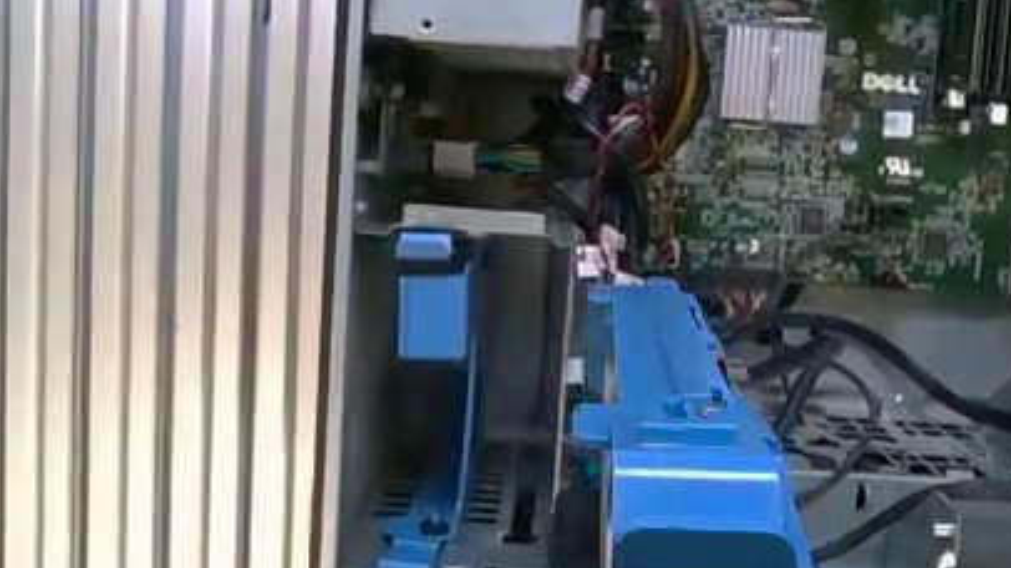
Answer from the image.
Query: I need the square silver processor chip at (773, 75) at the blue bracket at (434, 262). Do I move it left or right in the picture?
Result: left
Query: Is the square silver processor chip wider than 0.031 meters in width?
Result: yes
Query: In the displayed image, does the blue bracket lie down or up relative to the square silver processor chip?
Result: down
